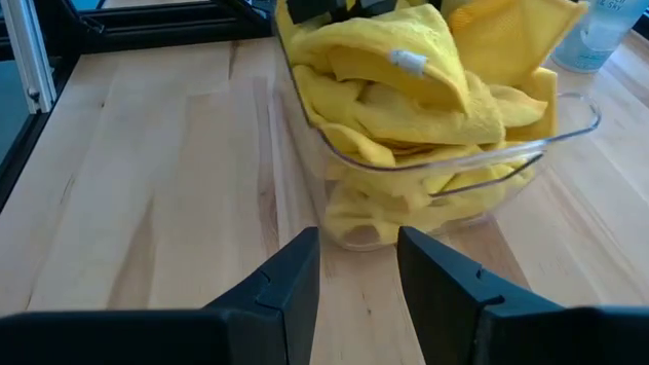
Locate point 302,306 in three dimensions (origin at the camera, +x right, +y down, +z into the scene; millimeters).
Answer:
(-5, 27, 73)

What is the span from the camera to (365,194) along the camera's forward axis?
211mm

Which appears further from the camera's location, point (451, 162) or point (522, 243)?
point (522, 243)

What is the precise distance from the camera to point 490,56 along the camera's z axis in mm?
216

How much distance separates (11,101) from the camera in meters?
0.37

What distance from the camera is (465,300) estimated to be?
63 millimetres

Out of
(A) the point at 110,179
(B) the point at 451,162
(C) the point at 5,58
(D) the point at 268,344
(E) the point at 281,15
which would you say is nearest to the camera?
(D) the point at 268,344

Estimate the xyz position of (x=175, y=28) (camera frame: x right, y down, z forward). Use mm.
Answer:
(-191, -198, 430)

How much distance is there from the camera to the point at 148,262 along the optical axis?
0.25m

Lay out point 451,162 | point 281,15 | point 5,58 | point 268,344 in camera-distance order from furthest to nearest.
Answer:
point 5,58
point 281,15
point 451,162
point 268,344

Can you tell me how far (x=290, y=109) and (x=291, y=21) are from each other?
126 mm

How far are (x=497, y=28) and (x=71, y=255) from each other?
13.60 inches

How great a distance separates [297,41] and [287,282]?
0.19m

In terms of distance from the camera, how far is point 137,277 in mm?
247

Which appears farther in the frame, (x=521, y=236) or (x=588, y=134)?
(x=588, y=134)

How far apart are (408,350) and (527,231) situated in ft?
0.45

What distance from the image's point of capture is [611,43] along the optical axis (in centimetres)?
35.9

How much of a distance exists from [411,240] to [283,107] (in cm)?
29.0

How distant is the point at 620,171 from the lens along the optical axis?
29.9 cm

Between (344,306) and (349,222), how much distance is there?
0.06 m

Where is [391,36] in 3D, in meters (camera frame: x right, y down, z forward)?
(0.037, -0.080, 0.181)

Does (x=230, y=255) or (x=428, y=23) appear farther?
(x=230, y=255)

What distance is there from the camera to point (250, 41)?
0.44m
